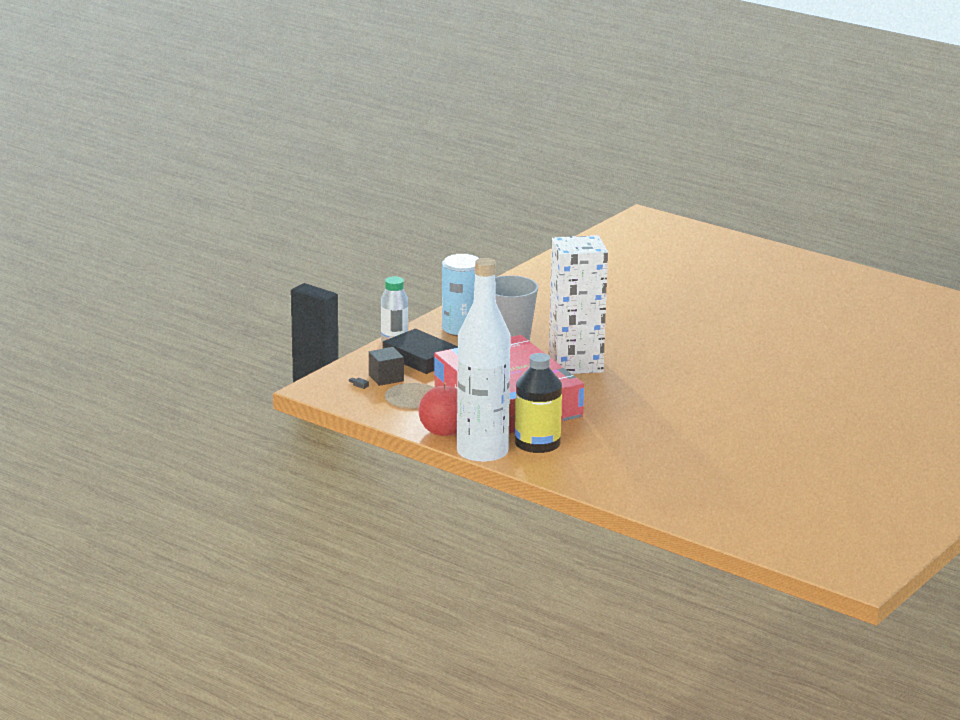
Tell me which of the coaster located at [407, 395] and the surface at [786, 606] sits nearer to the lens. coaster located at [407, 395]
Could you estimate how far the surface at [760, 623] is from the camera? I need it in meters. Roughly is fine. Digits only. 4.5
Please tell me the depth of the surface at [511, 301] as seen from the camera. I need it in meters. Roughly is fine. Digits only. 3.7
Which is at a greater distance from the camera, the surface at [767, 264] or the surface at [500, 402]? surface at [767, 264]
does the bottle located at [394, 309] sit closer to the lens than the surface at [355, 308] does yes
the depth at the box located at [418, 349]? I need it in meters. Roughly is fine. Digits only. 3.7
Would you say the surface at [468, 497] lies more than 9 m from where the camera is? no
